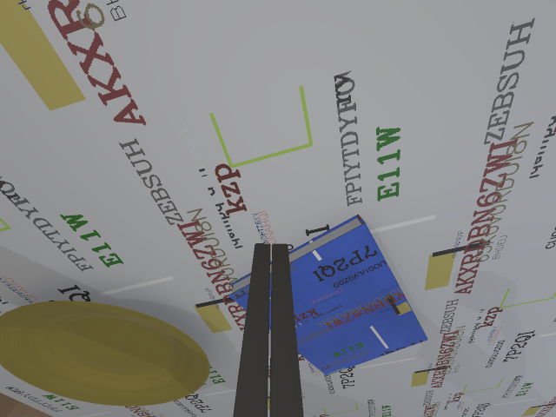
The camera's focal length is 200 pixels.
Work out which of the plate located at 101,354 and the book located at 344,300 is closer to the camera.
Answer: The book
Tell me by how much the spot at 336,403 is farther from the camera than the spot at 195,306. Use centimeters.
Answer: About 12.4 centimeters
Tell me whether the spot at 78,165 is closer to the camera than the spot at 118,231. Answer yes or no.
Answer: Yes
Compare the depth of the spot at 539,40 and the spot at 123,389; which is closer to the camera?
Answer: The spot at 539,40
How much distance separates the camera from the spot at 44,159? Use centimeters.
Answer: About 12.1 centimeters
